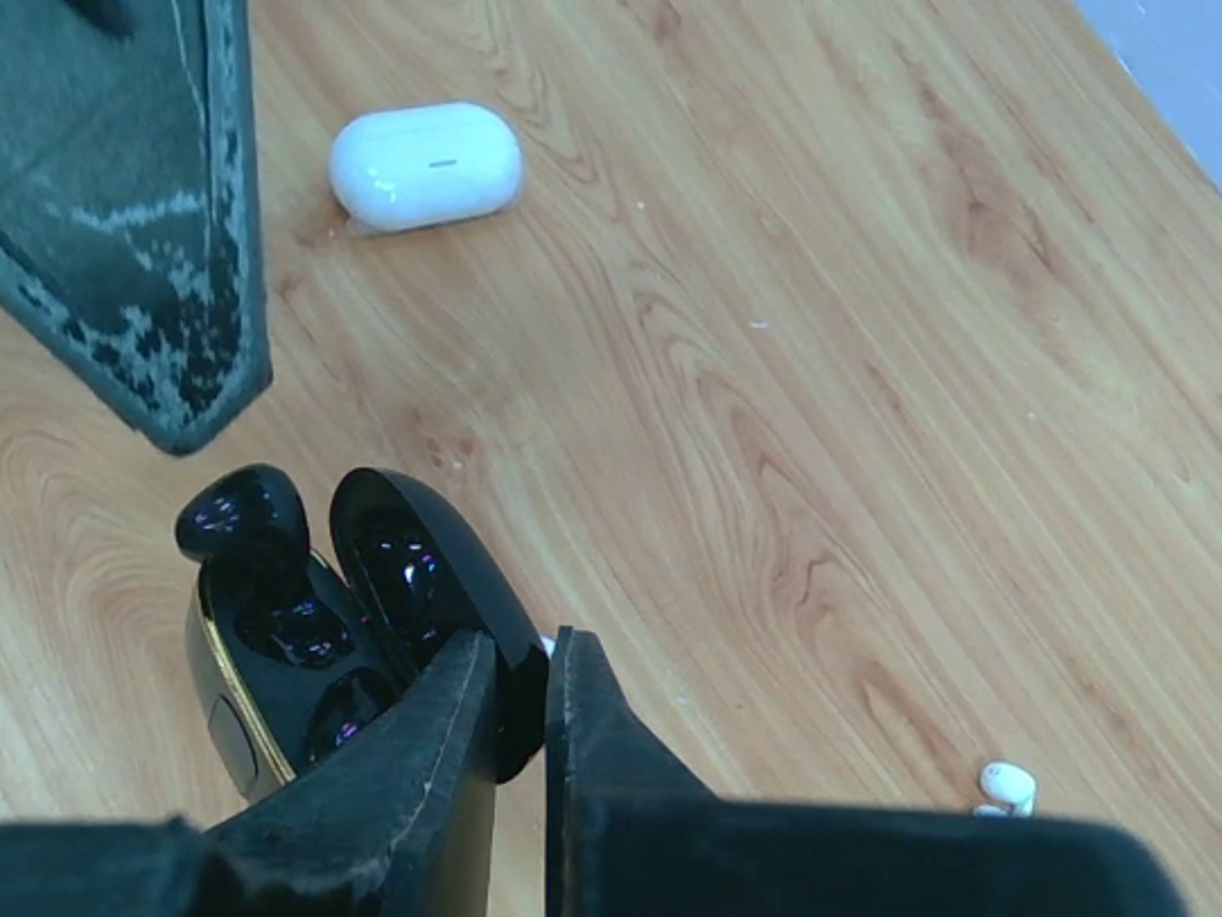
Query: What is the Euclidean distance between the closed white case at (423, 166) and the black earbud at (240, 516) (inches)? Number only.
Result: 8.6
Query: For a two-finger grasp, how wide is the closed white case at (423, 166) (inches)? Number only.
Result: 1.6
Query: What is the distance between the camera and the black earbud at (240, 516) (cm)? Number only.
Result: 13.8
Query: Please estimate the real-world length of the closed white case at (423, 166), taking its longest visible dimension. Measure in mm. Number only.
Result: 67
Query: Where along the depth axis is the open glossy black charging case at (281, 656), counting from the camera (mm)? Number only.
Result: 138
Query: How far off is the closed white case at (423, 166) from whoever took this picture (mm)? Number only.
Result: 320
